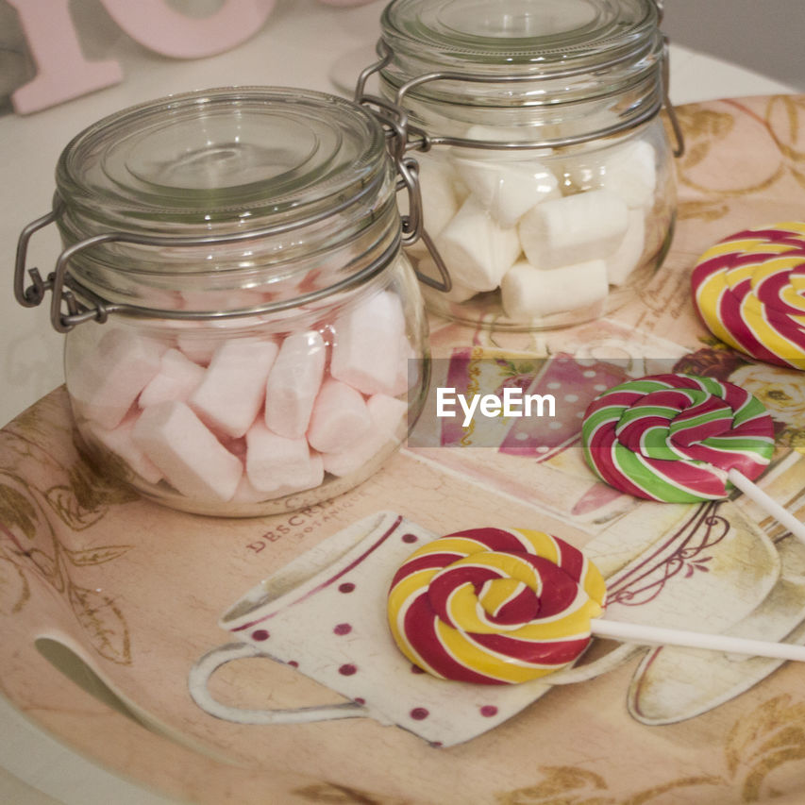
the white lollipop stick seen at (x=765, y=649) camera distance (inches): 16.2
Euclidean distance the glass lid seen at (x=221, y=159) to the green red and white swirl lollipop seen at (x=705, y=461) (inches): 6.0
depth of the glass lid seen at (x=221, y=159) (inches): 16.8
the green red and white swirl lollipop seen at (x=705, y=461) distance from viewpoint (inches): 18.0
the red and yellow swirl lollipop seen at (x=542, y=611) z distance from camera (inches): 16.1
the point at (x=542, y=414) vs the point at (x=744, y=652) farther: point at (x=542, y=414)
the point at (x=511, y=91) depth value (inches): 18.9
